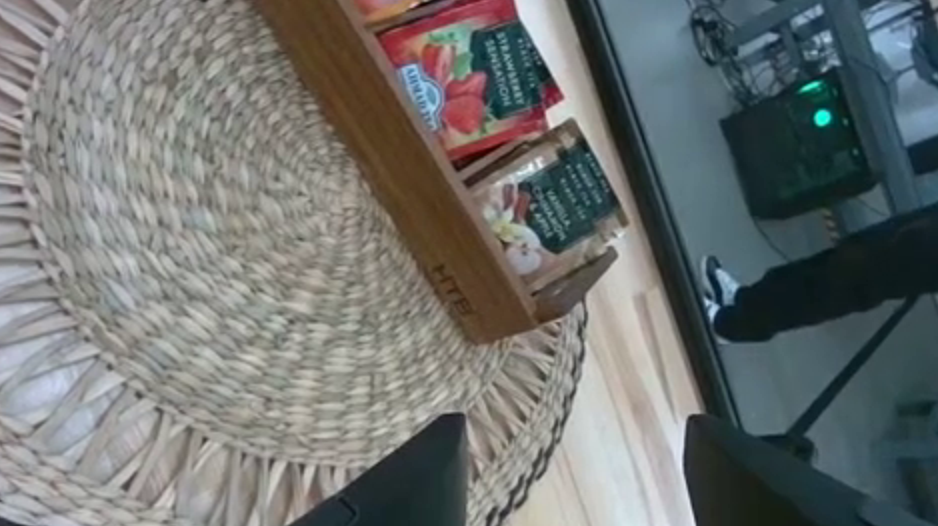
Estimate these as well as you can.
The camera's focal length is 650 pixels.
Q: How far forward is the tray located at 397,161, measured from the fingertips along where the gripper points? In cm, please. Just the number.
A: 22.7
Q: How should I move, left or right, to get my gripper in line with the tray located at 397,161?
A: left
